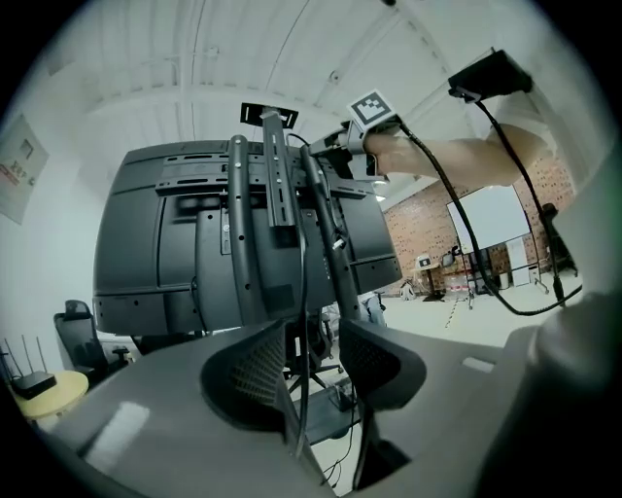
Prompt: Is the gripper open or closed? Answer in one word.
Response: Open

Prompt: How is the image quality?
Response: The fisheye image is brightly lit but a little soft, with dark corners.

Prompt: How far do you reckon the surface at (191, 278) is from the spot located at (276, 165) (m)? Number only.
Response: 0.38

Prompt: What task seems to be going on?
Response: Someone seems to be handling or adjusting the mount on the back of a large screen.

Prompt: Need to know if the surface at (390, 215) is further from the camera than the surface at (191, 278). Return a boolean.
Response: true

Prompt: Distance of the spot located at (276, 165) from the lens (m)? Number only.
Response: 0.39

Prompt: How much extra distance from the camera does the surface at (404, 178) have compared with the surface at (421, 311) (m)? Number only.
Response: 0.66

